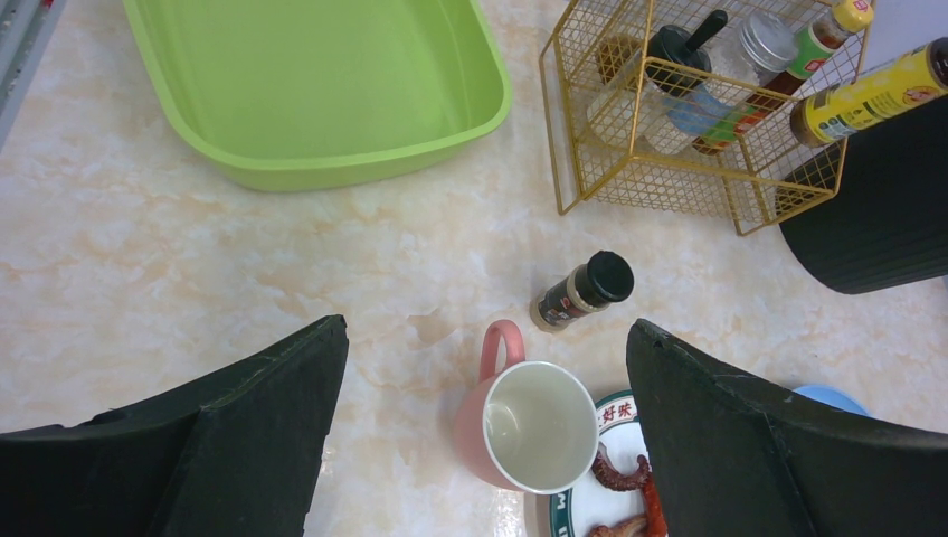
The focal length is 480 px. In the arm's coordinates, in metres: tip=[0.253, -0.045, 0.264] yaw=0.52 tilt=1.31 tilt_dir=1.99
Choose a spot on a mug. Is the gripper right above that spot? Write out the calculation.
Mug: pixel (524, 424)
Spot straight below the gripper: (369, 422)
Offset right in the image ≈ 0.117 m
Offset up in the image ≈ 0.000 m
Image right, in the arm's axes = (cos(yaw), sin(yaw)) = (cos(0.52), sin(0.52)) = (0.868, 0.497)
Image up, in the arm's axes = (-sin(yaw), cos(yaw)) = (-0.497, 0.868)
Move = offset right · image right + offset up · image up = 0.117 · (0.868, 0.497) + 0.000 · (-0.497, 0.868) = (0.102, 0.058) m
New position = tip + move = (0.253, -0.045) + (0.102, 0.058) = (0.355, 0.013) m
Length of the move = √(0.102² + 0.058²) = 0.117 m
Lined up (within 0.02 m)? 0.117 ≥ 0.02, so no
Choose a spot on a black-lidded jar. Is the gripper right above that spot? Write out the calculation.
Black-lidded jar: pixel (594, 288)
Spot straight below the gripper: (369, 422)
Offset right in the image ≈ 0.142 m
Offset up in the image ≈ 0.091 m
Image right, in the arm's axes = (cos(yaw), sin(yaw)) = (cos(0.52), sin(0.52)) = (0.868, 0.497)
Image up, in the arm's axes = (-sin(yaw), cos(yaw)) = (-0.497, 0.868)
Move = offset right · image right + offset up · image up = 0.142 · (0.868, 0.497) + 0.091 · (-0.497, 0.868) = (0.078, 0.150) m
New position = tip + move = (0.253, -0.045) + (0.078, 0.150) = (0.331, 0.105) m
Length of the move = √(0.078² + 0.150²) = 0.169 m
Lined up (within 0.02 m)? 0.169 ≥ 0.02, so no
